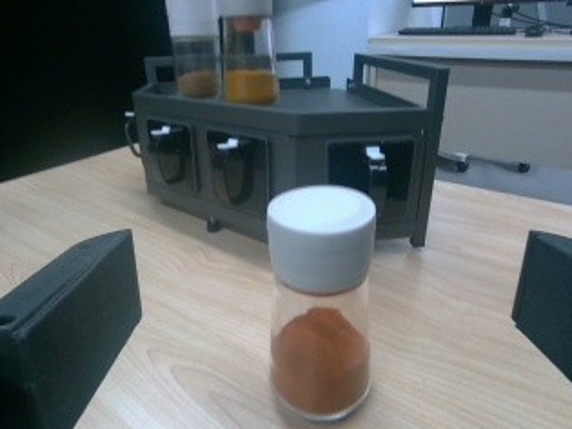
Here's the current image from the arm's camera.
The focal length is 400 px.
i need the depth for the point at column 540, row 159 Approx. 151.4 centimetres
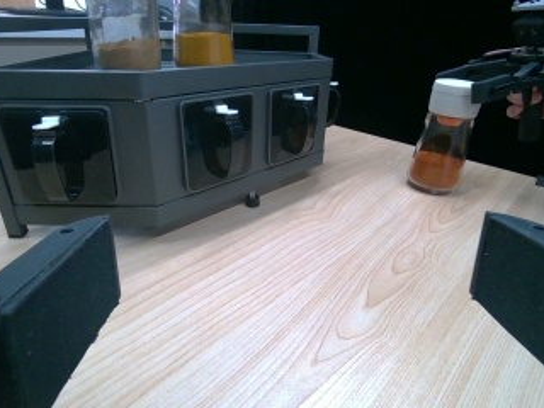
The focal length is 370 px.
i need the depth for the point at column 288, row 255 Approx. 35.9 centimetres
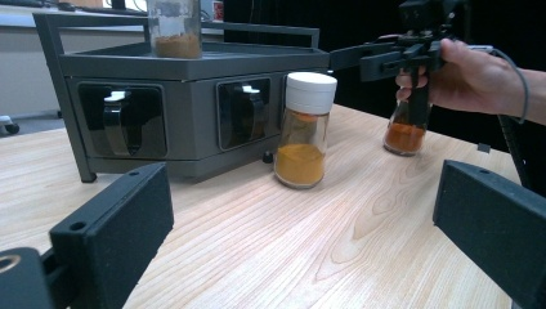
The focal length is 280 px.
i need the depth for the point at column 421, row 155 Approx. 55.3 centimetres
